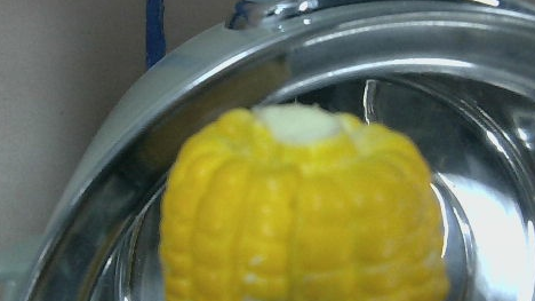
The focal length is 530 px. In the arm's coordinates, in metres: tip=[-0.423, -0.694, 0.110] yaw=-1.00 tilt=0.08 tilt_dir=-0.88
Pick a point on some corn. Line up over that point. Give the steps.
Corn: pixel (302, 232)
Going straight down, the gripper lands at: (241, 184)
Gap right in the picture ≈ -0.002 m
Gap up in the picture ≈ 0.036 m (as if seen from straight overhead; perspective puts the point's pixel below the landing spot)
Picture right, in the arm's axes = (cos(yaw), sin(yaw)) = (cos(-1.00), sin(-1.00)) = (0.540, -0.841)
Picture up, in the arm's axes = (-sin(yaw), cos(yaw)) = (0.841, 0.540)
Move = gap right * picture right + gap up * picture up = -0.002 * (0.540, -0.841) + 0.036 * (0.841, 0.540) = (0.029, 0.021) m
Goal = tip + move = (-0.423, -0.694) + (0.029, 0.021) = (-0.394, -0.673) m
Length of the move = sqrt(0.029^2 + 0.021^2) = 0.036 m
Already lined up (within 0.02 m)? 0.036 >= 0.02, so no
